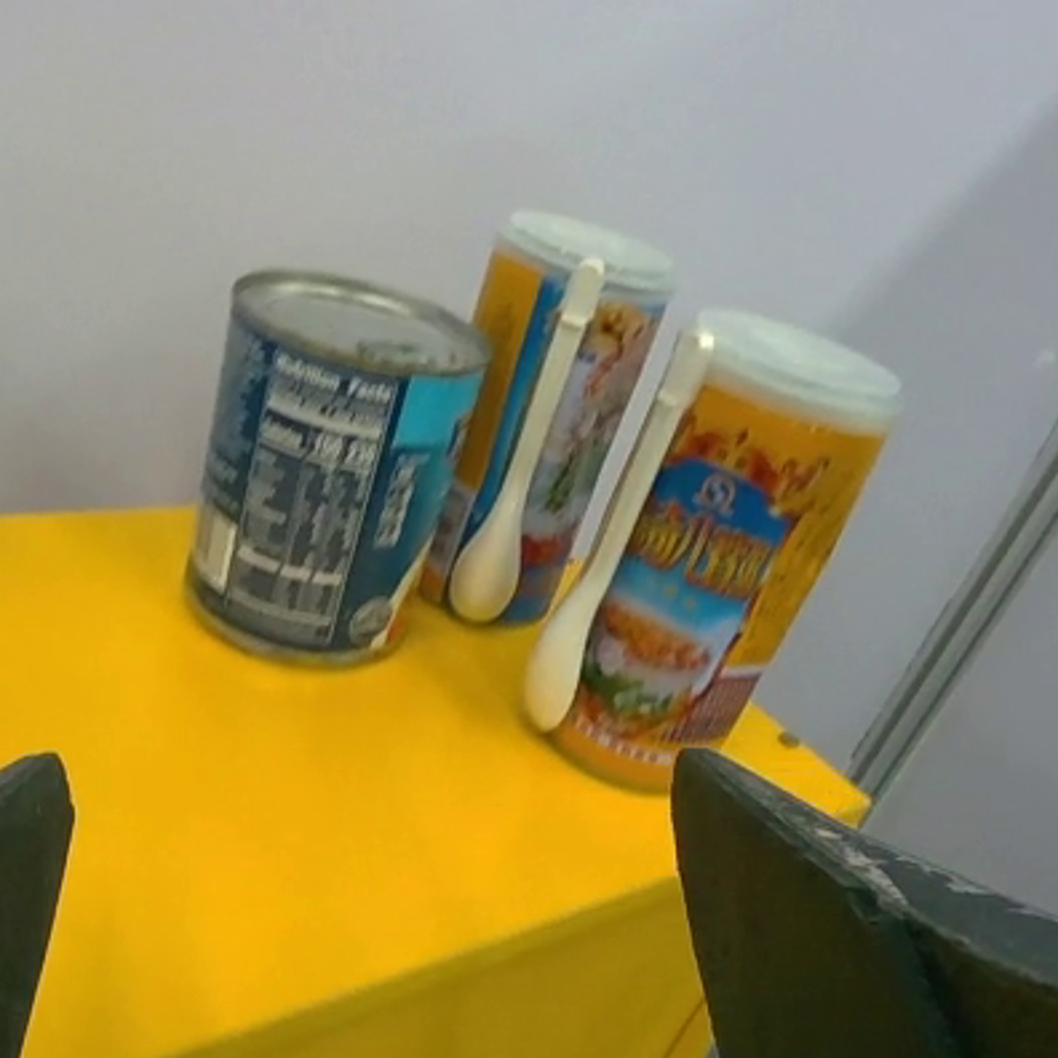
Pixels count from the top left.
Scanning the image left to right, which of the tall can at (351, 375) or the white lid at (554, 239) would the arm reach last? Answer: the white lid
Which direction, right or left, would a camera pan that heads away from the tin at (778, 442)? Answer: left
If you're looking at the tall can at (351, 375) in the image and want to look at the white lid at (554, 239) next, which way do you shift your gaze, right or left? Answer: right
Pushing the tin at (778, 442) from its left side in the image, would it travel toward the edge or the middle of the photo? Answer: the edge
